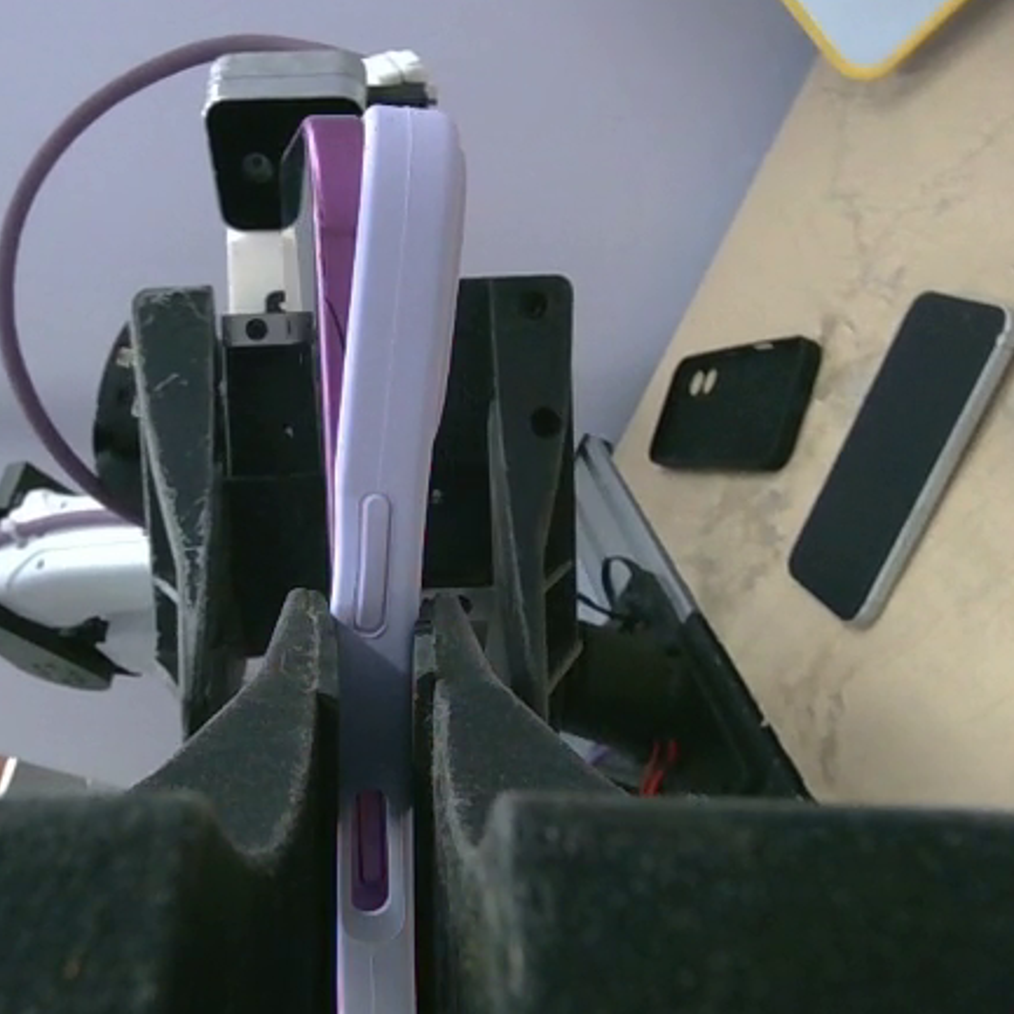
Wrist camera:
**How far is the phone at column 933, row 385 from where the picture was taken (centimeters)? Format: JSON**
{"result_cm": 43.1}

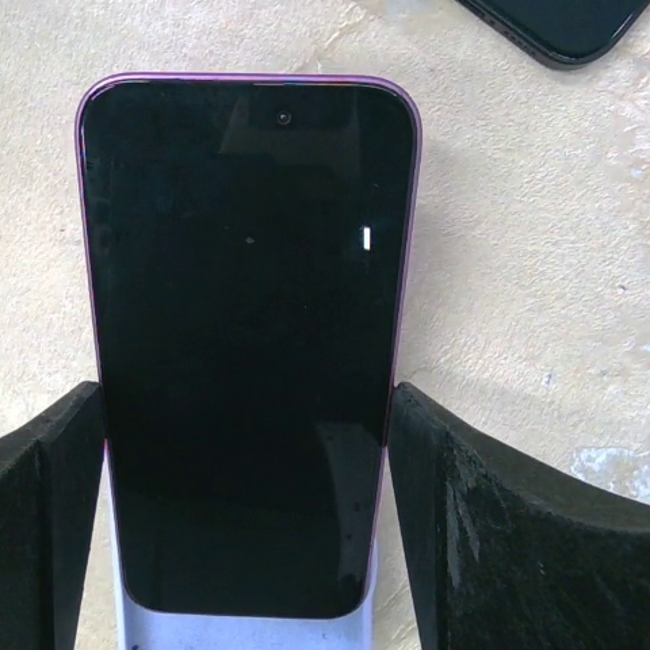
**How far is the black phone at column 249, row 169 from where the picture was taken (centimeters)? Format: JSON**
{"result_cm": 12.1}

